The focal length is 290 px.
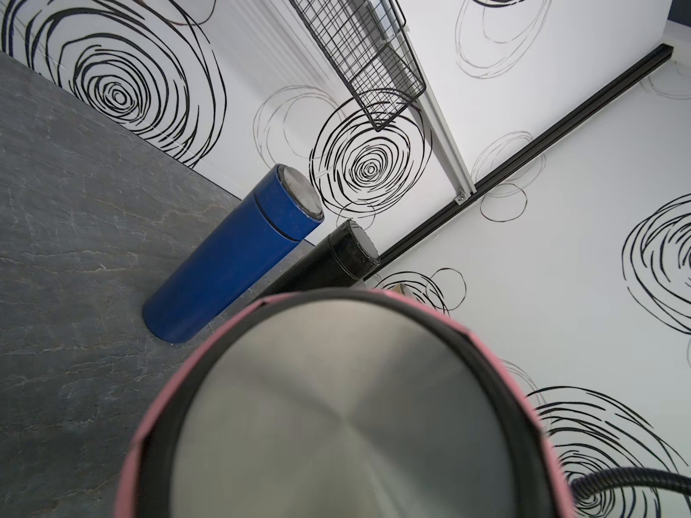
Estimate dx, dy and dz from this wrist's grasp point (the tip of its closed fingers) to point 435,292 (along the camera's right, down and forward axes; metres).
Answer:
(0.271, 0.044, 0.777)

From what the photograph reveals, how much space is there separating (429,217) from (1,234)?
90.0 cm

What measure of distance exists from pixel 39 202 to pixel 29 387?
0.182 meters

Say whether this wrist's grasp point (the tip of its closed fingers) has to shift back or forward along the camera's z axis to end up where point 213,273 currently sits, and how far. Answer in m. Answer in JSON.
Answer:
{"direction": "forward", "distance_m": 0.182}

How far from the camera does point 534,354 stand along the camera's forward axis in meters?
0.682

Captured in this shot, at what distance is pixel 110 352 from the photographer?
0.270 meters

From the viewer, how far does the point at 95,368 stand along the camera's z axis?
0.253 m

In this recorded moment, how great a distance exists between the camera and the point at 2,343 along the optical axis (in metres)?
0.216

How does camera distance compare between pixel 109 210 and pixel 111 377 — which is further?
pixel 109 210

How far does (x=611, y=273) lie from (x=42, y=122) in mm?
1022

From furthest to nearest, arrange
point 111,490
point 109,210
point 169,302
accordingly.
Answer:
point 109,210 → point 169,302 → point 111,490

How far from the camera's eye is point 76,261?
11.41 inches

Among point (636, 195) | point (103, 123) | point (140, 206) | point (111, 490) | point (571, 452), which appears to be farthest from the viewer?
point (636, 195)

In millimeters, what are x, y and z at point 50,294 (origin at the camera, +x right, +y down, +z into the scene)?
(-269, 30, 257)

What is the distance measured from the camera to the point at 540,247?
0.752 metres

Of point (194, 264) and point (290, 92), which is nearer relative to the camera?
point (194, 264)

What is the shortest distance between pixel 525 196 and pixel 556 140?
16.4 centimetres

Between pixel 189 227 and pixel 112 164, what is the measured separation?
0.400ft

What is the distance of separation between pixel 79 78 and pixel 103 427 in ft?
1.556

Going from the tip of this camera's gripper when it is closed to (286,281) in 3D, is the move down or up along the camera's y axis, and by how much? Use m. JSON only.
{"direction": "up", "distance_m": 0.025}

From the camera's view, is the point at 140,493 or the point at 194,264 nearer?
the point at 140,493

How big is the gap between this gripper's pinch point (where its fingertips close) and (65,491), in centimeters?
24.8

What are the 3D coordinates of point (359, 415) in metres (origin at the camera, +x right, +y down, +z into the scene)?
(0.004, 0.039, 0.077)

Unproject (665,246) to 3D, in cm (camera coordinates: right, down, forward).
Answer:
(66.8, -2.4, 61.8)

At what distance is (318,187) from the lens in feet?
2.367

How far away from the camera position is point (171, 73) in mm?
469

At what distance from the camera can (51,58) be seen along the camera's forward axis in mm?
404
